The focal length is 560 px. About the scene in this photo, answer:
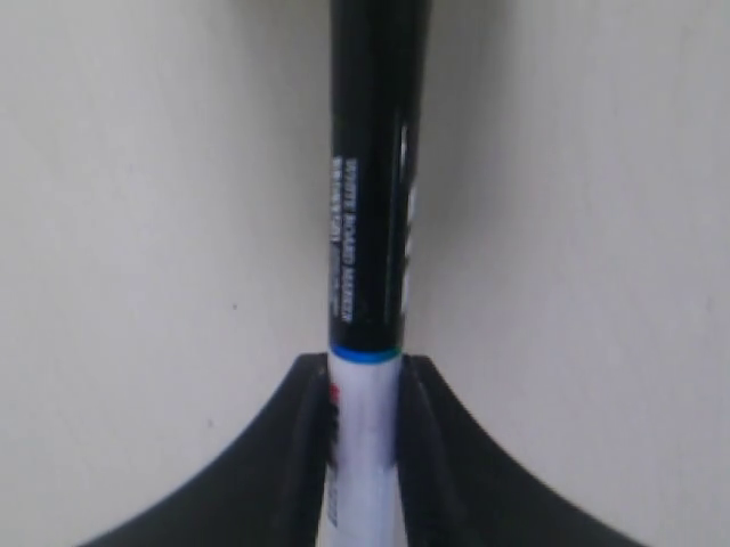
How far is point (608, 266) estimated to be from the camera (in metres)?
0.14

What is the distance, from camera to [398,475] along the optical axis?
0.11m

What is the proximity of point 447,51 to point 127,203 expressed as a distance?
0.272ft

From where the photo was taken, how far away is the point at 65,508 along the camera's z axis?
18.4cm

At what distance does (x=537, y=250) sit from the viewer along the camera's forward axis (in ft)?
0.45

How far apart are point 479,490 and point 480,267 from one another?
74 millimetres

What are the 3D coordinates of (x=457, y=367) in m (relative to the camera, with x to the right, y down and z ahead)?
(0.026, 0.032, 0.151)

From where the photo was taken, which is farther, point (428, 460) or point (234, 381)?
point (234, 381)

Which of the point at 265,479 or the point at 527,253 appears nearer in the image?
the point at 265,479

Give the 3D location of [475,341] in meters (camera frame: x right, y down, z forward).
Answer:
(0.029, 0.024, 0.147)

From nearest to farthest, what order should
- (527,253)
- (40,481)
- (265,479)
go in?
(265,479) → (527,253) → (40,481)

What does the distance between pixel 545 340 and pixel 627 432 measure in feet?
0.13

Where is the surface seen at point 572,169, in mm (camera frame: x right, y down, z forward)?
(47, -18, 127)

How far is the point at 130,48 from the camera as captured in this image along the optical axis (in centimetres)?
12.2

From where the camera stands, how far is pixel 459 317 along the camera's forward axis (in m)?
0.14

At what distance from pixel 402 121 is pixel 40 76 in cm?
8.9

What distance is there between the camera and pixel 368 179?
0.09 metres

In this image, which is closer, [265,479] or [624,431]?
[265,479]

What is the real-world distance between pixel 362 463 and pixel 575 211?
74mm

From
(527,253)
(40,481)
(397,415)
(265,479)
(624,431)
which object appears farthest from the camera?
(40,481)

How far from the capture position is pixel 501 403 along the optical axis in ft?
0.51

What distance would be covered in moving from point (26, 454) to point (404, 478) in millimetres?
135

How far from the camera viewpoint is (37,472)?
17.8 centimetres
